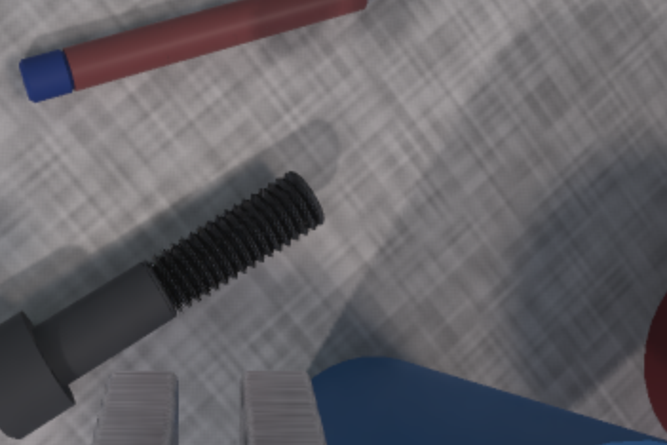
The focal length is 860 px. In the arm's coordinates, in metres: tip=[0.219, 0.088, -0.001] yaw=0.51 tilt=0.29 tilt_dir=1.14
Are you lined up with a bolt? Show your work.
Bolt: at (128, 309)
Spot straight below the gripper: (140, 320)
Offset right in the image ≈ -0.003 m
Offset up in the image ≈ 0.004 m
Image right, in the arm's axes = (cos(yaw), sin(yaw)) = (cos(0.51), sin(0.51)) = (0.873, 0.488)
Image up, in the arm's axes = (-sin(yaw), cos(yaw)) = (-0.488, 0.873)
Move = offset right × image right + offset up × image up = -0.003 × (0.873, 0.488) + 0.004 × (-0.488, 0.873) = (-0.005, 0.002) m
Goal = tip + move = (0.219, 0.088) + (-0.005, 0.002) = (0.214, 0.090) m
Distance to move = √((-0.005)² + 0.002²) = 0.005 m
Lined up (within 0.02 m)? 0.005 < 0.02, so yes
